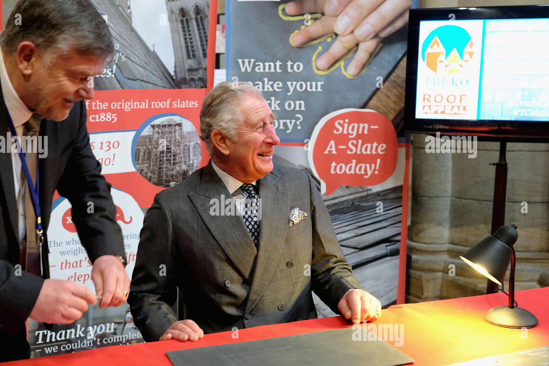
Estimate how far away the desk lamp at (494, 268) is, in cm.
213.1
